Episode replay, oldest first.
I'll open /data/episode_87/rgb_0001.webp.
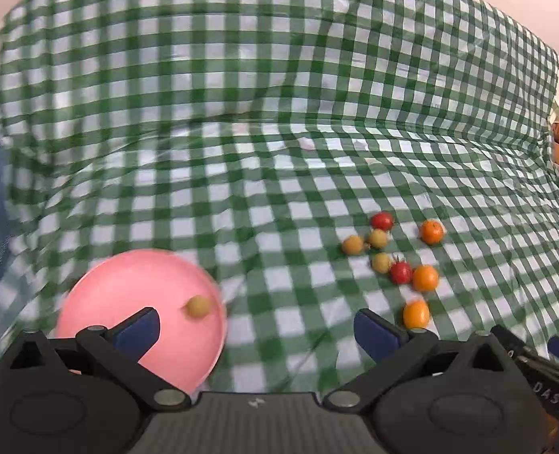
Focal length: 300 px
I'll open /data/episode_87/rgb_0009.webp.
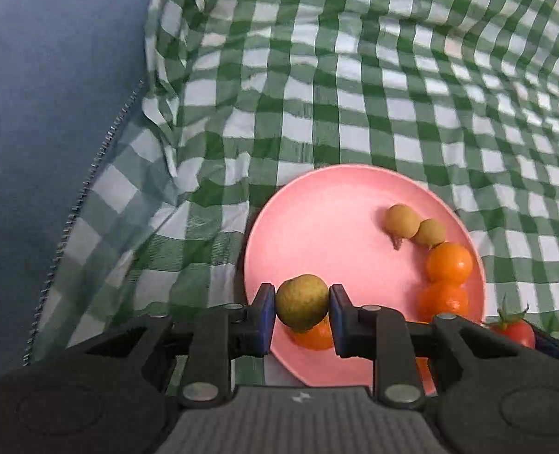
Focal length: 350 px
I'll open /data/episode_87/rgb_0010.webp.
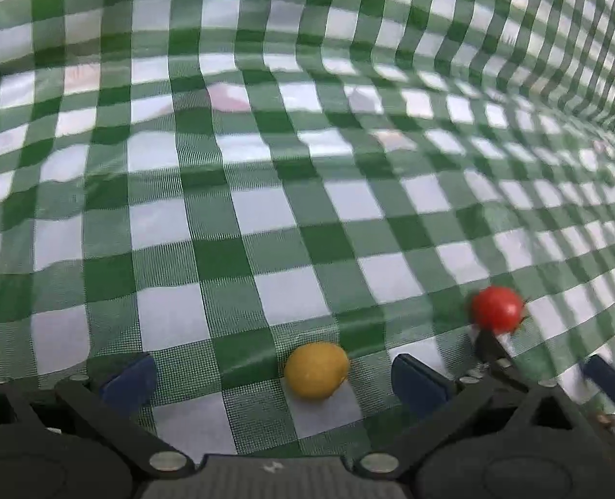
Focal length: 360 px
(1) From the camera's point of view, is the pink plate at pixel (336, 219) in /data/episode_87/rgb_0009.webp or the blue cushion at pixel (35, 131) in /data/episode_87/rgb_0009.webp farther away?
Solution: the pink plate
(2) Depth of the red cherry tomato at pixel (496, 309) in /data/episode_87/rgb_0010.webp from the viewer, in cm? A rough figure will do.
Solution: 19 centimeters
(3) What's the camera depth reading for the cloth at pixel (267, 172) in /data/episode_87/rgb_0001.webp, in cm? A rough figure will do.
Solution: 51 centimeters
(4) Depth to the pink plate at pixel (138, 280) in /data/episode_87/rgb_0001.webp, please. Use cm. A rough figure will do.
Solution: 34 centimeters
